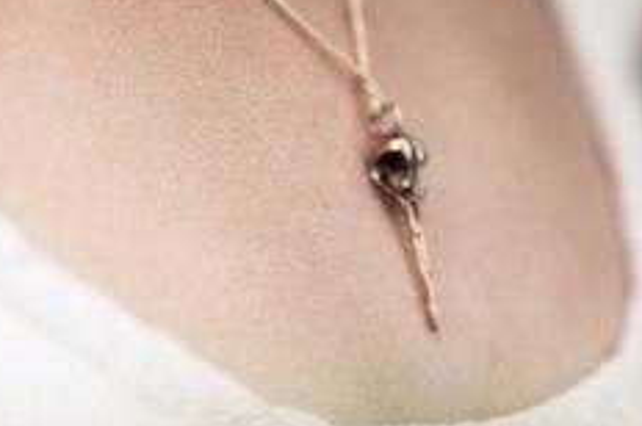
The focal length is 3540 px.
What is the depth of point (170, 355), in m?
0.453
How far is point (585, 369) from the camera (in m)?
0.523
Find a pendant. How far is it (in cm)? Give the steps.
Pixel: (402, 189)
Edge pixels: (383, 103), (435, 333)
Size in pixels = √((435 − 383)² + (333 − 103)²) = 236 px
Actual size ≈ 3.4 cm
Depth = focal length × actual size ÷ size in pixels = 3540 × 3.4 ÷ 236 = 51.0 cm
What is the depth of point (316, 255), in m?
0.488
